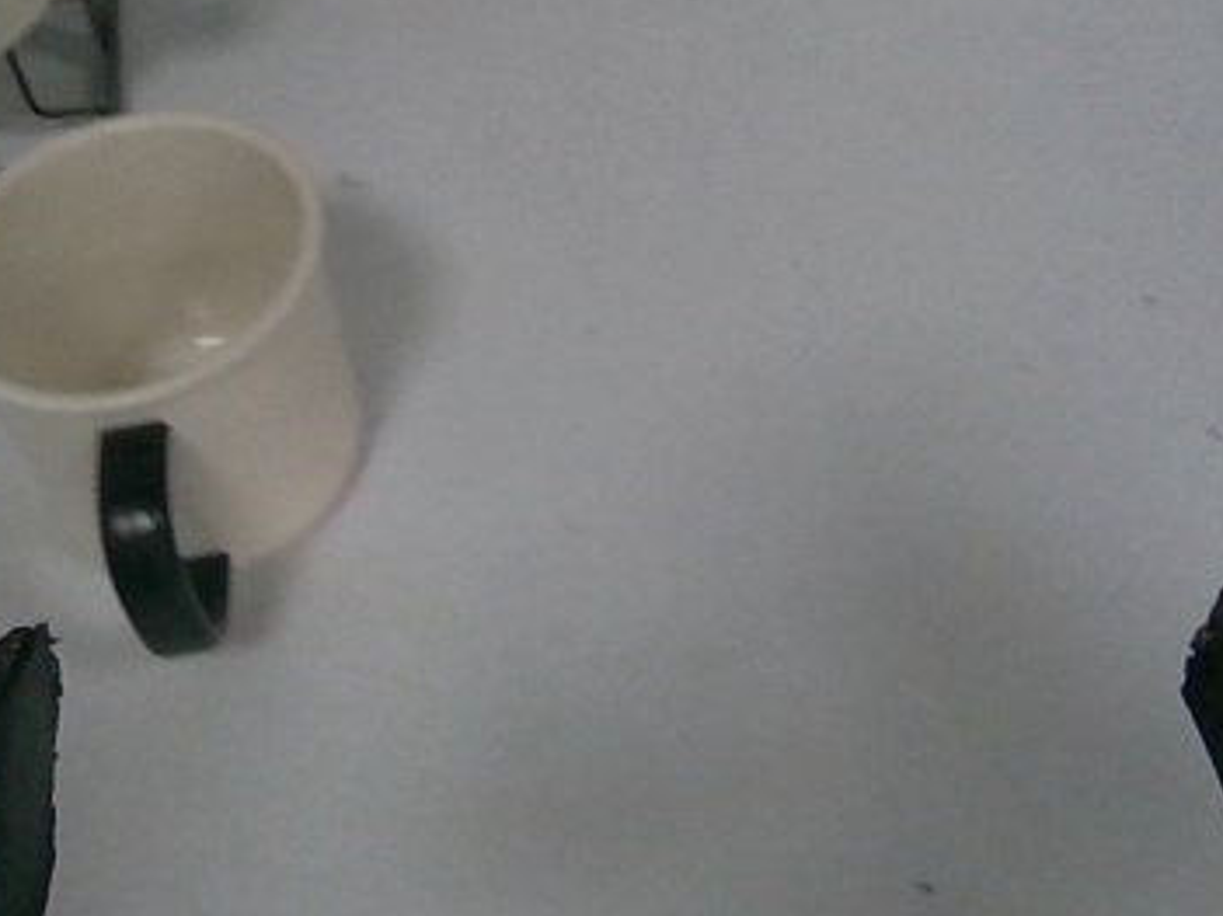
**Question:** For a two-finger grasp, how wide is the cup located at 130,290?
**Answer:** 8.2 cm

**Question:** Next: overall length of the cup located at 130,290.
**Answer:** 12.1 cm

